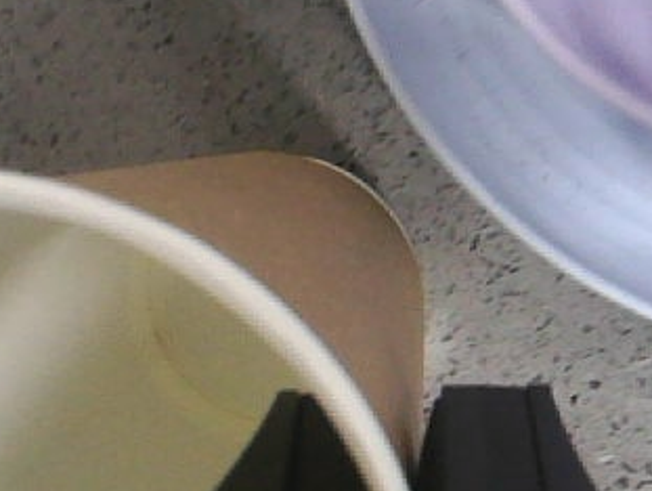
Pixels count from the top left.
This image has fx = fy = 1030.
Input: How far away from the viewer does pixel (378, 454) sit in millimeters? Leave out the unit.
Output: 81
Input: Distance between pixel (66, 150) and pixel (227, 177) please
Use millimeters. Leave out the unit.
Output: 107
Input: Find the real distance, not the image one, between pixel (183, 427) and pixel (629, 366). Use millimeters. Leave out the unit.
Output: 105
Input: Estimate the camera's range to pixel (66, 150). Use millimeters. Leave out the unit.
Output: 255
Input: How far off is pixel (537, 53) from whoever took this picture in millimeters? Leave out the unit.
Output: 223
Input: Looking at this photo, what's the depth of pixel (183, 427) in millimeters? Leave out the unit.
Output: 189
Input: Distance of pixel (227, 177) from the lens in millimeters? Leave out the unit.
Output: 160
